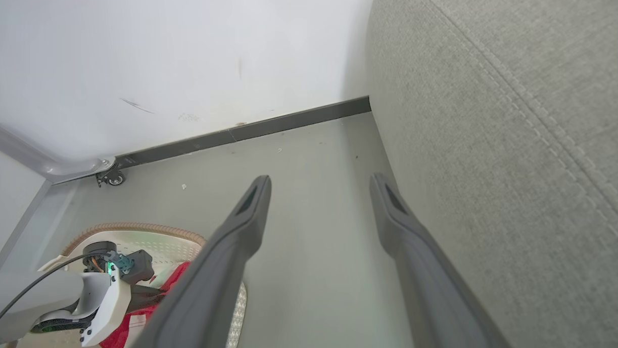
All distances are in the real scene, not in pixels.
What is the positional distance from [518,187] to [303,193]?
38.9cm

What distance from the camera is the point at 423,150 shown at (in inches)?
8.03

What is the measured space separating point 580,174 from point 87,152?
84.8 centimetres

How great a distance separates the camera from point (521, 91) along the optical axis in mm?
124

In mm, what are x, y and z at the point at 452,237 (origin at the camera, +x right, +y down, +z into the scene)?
(100, 45, 173)

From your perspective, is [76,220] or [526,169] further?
[76,220]

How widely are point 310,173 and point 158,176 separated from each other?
38.8cm

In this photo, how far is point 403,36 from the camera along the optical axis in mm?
229

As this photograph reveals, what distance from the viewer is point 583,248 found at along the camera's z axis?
3.67 inches

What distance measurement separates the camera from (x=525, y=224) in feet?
0.38

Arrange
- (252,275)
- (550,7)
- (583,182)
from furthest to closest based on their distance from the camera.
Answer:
(252,275) → (550,7) → (583,182)

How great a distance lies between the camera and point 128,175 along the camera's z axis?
0.64m

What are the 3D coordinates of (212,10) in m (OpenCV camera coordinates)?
(-0.148, -0.251, 0.376)

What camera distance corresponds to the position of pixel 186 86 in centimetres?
48.4

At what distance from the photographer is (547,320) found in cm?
10.4

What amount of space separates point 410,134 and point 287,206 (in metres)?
0.31

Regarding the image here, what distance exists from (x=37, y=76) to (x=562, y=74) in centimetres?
72.2

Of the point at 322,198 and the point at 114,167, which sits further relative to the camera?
the point at 114,167

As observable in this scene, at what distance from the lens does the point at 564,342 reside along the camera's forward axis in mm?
97

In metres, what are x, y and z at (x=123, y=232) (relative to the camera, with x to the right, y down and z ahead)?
(-0.280, 0.089, 0.368)

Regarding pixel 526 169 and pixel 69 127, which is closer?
pixel 526 169

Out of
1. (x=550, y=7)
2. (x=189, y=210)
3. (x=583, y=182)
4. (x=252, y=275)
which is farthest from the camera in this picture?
(x=189, y=210)

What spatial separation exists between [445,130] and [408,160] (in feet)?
0.23
